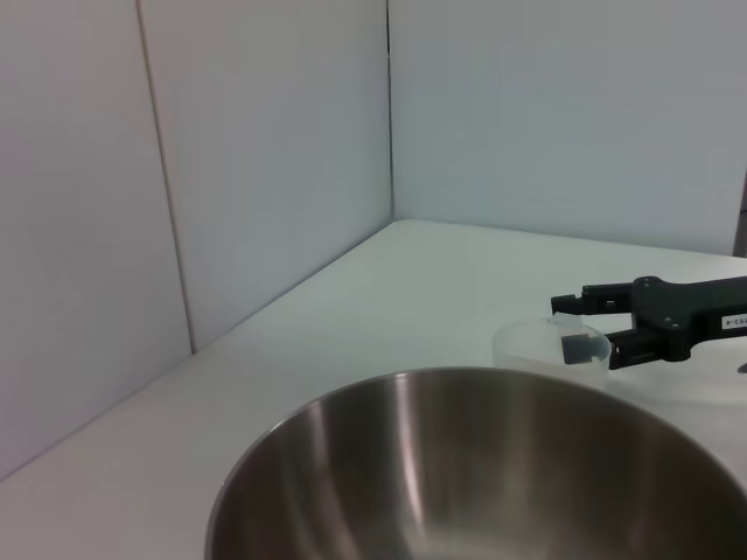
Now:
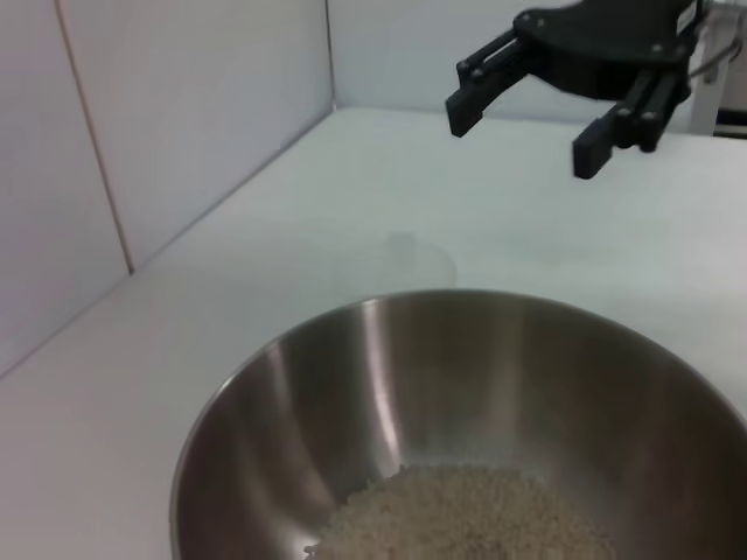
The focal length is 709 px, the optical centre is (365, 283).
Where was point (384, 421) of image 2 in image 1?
[412, 492]
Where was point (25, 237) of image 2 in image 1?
[108, 308]
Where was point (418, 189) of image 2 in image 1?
[465, 293]
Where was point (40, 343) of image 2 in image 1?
[108, 406]
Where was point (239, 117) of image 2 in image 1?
[305, 221]
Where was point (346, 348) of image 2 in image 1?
[380, 416]
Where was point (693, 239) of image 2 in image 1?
[730, 353]
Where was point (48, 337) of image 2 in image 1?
[115, 402]
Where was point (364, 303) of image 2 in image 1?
[397, 376]
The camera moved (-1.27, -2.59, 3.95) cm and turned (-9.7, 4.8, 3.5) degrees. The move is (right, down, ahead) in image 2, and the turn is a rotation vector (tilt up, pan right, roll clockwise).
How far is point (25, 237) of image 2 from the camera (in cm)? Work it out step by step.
In image 1: (108, 308)
Lens distortion: small
Corrected for the turn = (108, 308) rotated by (9.7, -4.8, -3.5) degrees = (35, 204)
Parallax in y = 204 - 237 = -33 px
Pixels from centre = 204 - 283 = -79 px
Depth = (focal length * move down - pixels from centre * move ahead) / parallax = (709 * (-2.59) - (-79) * 3.95) / (-33) = (-1836.31 - (-312.05)) / (-33) = -1524.26 / (-33) = 46.2 cm
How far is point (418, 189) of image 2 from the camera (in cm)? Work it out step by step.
In image 1: (465, 293)
Lens distortion: small
Corrected for the turn = (465, 293) rotated by (9.7, -4.8, -3.5) degrees = (403, 168)
Parallax in y = 168 - 189 = -21 px
Pixels from centre = 168 - 283 = -115 px
Depth = (focal length * move down - pixels from centre * move ahead) / parallax = (709 * (-2.59) - (-115) * 3.95) / (-21) = (-1836.31 - (-454.25)) / (-21) = -1382.06 / (-21) = 65.8 cm
